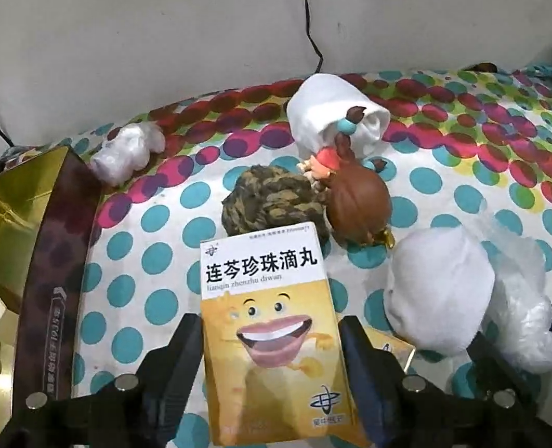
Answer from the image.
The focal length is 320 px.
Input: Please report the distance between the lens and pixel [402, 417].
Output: Approx. 64 mm
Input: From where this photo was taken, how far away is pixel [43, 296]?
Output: Approx. 160 mm
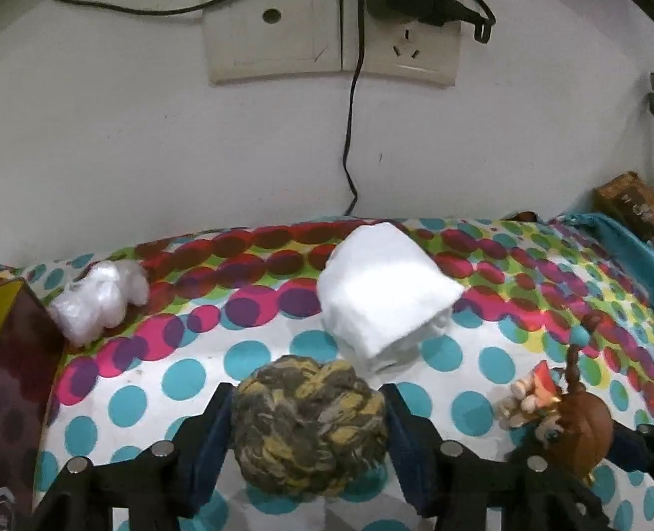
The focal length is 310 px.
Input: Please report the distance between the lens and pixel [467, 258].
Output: Approx. 215 mm
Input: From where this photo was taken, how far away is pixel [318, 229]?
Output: Approx. 234 mm
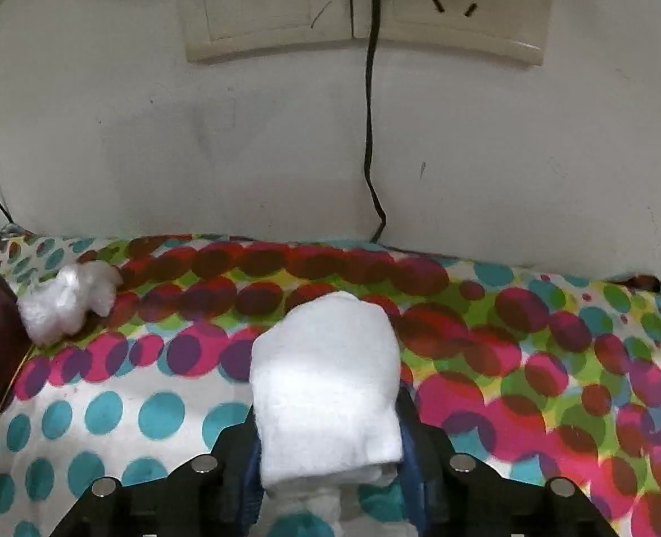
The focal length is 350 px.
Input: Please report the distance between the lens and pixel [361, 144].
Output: Approx. 168 mm
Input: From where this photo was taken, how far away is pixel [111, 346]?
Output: Approx. 161 mm
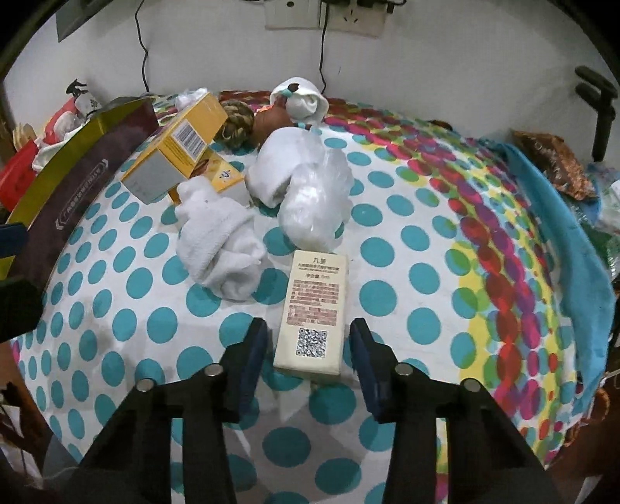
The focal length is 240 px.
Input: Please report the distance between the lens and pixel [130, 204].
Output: Approx. 182 mm
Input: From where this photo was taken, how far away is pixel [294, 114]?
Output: Approx. 226 mm
